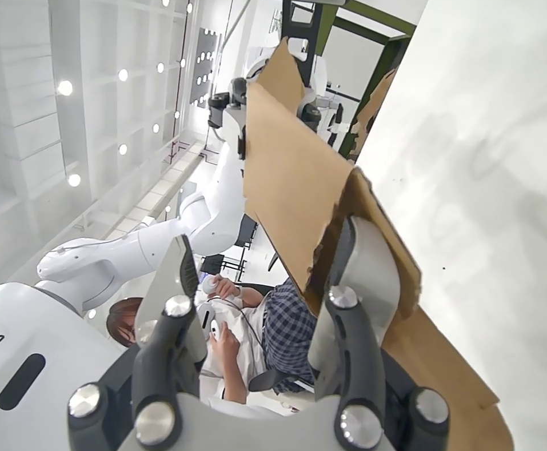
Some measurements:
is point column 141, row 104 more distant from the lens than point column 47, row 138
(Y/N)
Y
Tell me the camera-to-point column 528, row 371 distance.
18.1 centimetres
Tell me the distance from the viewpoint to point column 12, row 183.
370.6 centimetres
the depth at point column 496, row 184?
25.7 centimetres
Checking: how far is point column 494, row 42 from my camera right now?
29.5 centimetres
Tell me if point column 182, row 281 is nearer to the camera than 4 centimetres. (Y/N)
N
